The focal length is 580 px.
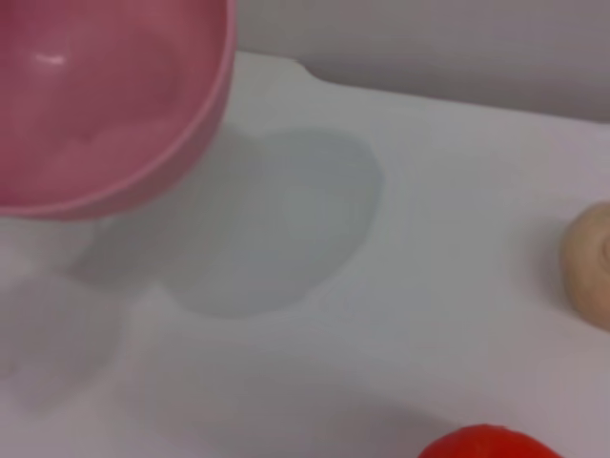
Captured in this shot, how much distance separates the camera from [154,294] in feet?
1.092

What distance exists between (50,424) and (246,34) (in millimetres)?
334

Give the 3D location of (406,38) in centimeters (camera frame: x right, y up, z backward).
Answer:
(6.8, 13.8, -41.8)

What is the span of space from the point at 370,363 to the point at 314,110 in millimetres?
210

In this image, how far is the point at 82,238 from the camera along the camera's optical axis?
1.233ft

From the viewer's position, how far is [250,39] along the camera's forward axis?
0.488 meters

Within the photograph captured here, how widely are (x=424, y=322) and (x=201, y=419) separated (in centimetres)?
11.8

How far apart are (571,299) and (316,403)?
0.128 metres

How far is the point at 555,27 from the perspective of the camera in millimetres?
360

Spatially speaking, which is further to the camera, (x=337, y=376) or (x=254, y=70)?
(x=254, y=70)

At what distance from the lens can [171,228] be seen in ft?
1.200

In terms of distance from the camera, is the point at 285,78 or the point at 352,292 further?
the point at 285,78

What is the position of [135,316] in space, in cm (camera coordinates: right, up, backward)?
(-9.8, -4.8, -32.4)

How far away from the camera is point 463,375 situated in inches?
10.48

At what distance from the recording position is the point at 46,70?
10.41 inches

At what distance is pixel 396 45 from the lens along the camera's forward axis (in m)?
0.425

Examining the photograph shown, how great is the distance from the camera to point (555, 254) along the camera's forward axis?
0.301m

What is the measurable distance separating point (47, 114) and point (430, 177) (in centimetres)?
21.3

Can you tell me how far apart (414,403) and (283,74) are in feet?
0.957

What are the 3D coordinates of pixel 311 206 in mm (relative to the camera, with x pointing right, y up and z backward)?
(0, 15, -355)

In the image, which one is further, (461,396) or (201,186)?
(201,186)
